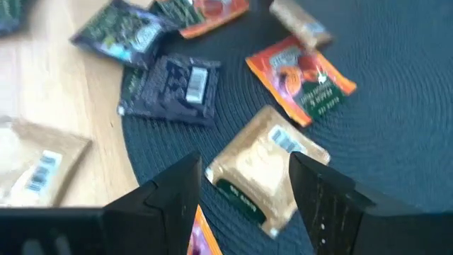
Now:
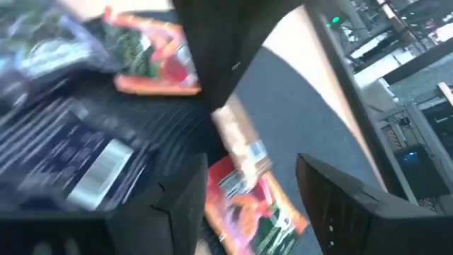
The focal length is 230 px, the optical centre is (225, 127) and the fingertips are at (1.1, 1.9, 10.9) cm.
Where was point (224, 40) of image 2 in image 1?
out of view
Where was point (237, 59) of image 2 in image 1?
out of view
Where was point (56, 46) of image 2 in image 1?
[143, 31]
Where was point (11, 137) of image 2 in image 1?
[150, 83]
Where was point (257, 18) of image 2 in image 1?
out of view
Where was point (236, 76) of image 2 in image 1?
out of view
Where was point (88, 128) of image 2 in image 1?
[179, 67]
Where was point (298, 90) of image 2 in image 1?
out of view
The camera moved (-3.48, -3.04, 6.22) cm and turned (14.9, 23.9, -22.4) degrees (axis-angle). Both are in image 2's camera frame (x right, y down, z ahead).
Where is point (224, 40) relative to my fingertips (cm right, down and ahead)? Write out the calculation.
Same point in image 1: out of view, so can't triangulate
Depth: about 10.1 cm
Right of the camera = (x - centre x) * depth / focal length = (224 - 225) * 10.1 / 230 = 0.0 cm
Down from the camera = (y - centre y) * depth / focal length = (40 - 127) * 10.1 / 230 = -3.8 cm
From the fingertips = (right, down, depth) - fingertips = (0.0, -3.8, 10.1) - (1.1, 1.9, 10.9) = (-1.1, -5.7, -0.8) cm
Would closing now pinch that exact spot? no
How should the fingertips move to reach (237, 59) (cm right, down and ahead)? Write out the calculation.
Same point in image 1: out of view, so can't triangulate
Depth: about 11.0 cm
Right of the camera = (x - centre x) * depth / focal length = (237 - 225) * 11.0 / 230 = 0.6 cm
Down from the camera = (y - centre y) * depth / focal length = (59 - 127) * 11.0 / 230 = -3.3 cm
From the fingertips = (right, down, depth) - fingertips = (0.6, -3.3, 11.0) - (1.1, 1.9, 10.9) = (-0.5, -5.2, 0.1) cm
Would closing now pinch that exact spot? no
